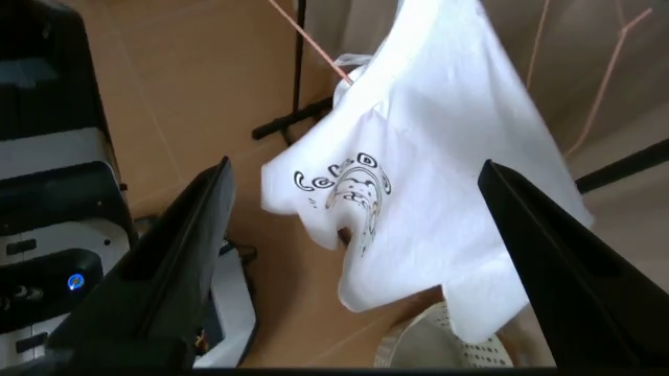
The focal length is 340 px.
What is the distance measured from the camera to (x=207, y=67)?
4.847 feet

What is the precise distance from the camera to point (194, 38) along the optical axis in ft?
4.963

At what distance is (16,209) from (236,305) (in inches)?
27.17

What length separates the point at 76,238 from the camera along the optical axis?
14.97 inches

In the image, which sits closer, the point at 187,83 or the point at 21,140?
the point at 21,140

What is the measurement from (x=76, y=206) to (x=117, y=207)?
0.043 meters

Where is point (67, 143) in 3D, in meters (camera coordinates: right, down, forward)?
(-0.322, -0.054, 0.403)

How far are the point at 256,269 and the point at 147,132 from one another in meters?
0.706

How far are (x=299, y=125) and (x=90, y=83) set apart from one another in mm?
1045

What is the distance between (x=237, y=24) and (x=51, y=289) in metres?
1.510

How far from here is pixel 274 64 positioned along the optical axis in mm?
1542

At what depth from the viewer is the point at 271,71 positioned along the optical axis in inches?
60.15

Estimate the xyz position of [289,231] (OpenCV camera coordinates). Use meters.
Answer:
(-0.170, 0.171, 1.333)

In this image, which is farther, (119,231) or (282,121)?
(282,121)

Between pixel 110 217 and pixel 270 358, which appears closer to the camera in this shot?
pixel 110 217

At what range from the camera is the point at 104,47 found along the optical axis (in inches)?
55.88

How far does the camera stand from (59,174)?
1.288 feet

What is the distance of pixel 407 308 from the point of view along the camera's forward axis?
4.261 ft

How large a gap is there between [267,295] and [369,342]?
42.1 centimetres

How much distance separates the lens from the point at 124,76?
139.5 cm

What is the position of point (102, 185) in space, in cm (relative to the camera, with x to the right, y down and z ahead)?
(-28.5, -0.4, 41.4)
